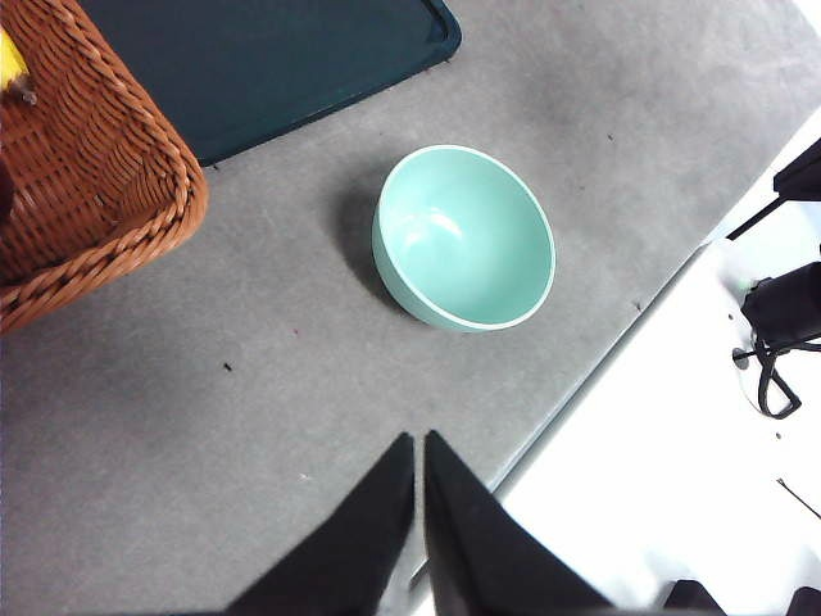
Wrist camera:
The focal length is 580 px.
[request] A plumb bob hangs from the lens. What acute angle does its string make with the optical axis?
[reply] 32 degrees
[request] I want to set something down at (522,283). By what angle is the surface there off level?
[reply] 60 degrees
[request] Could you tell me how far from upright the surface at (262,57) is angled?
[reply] 89 degrees
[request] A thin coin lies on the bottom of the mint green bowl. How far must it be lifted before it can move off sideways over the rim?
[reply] 2.0 in
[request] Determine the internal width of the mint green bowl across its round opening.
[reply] 4.5 in
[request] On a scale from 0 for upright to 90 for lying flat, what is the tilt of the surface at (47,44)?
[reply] 27 degrees
